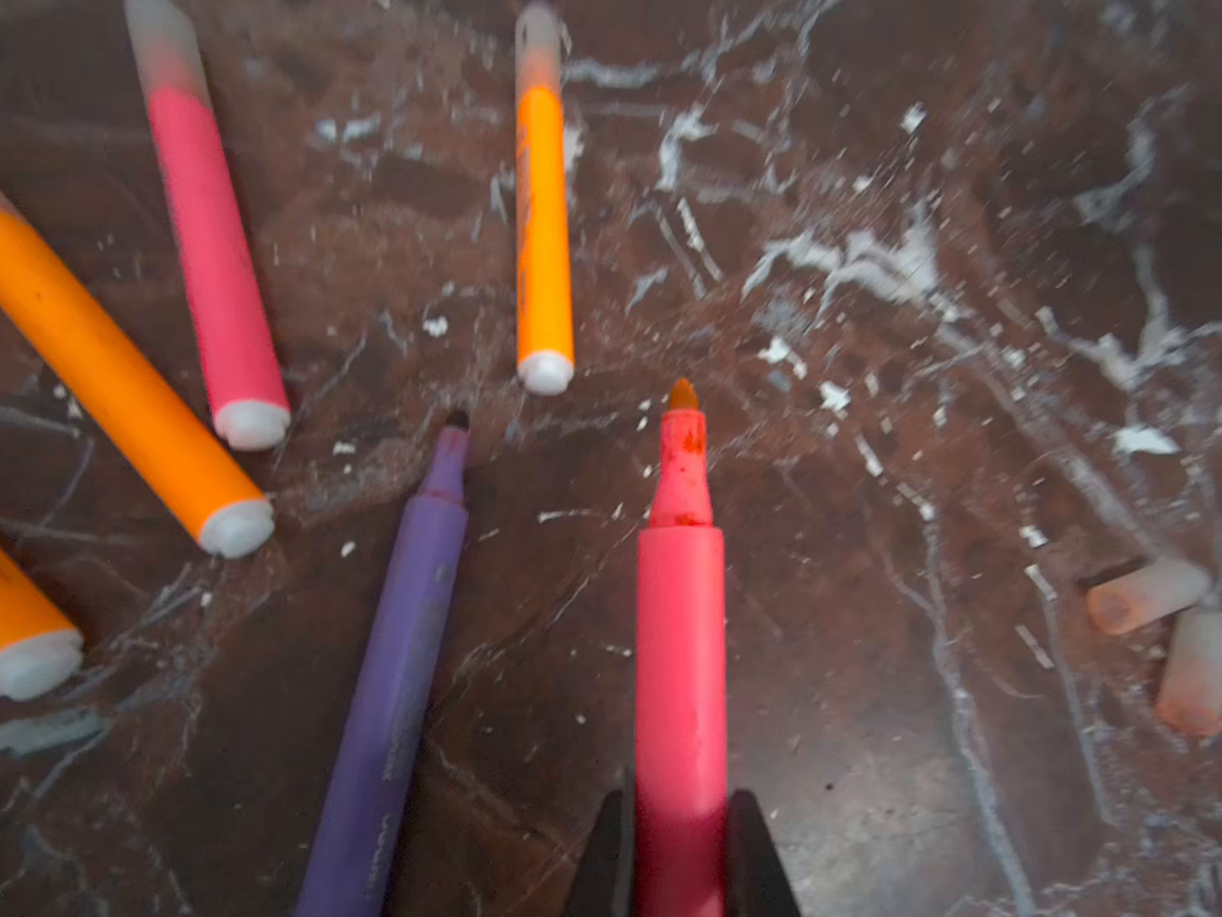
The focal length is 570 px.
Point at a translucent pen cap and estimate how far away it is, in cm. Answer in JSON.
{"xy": [178, 45], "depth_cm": 16.3}
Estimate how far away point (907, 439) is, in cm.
19.5
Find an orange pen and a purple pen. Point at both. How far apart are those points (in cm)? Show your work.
Orange pen: pixel (150, 424), depth ≈ 12.9 cm
Purple pen: pixel (347, 874), depth ≈ 11.5 cm
Difference in the image plane ≈ 10.2 cm
Depth difference = 12.9 - 11.5 = 1.4 cm
Distance = sqrt(difference in the image plane^2 + depth difference^2) = sqrt(10.2^2 + 1.4^2) = 10.3 cm
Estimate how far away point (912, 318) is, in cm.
21.3
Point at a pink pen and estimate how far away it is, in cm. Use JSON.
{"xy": [218, 269], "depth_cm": 14.3}
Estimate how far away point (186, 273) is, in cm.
14.3
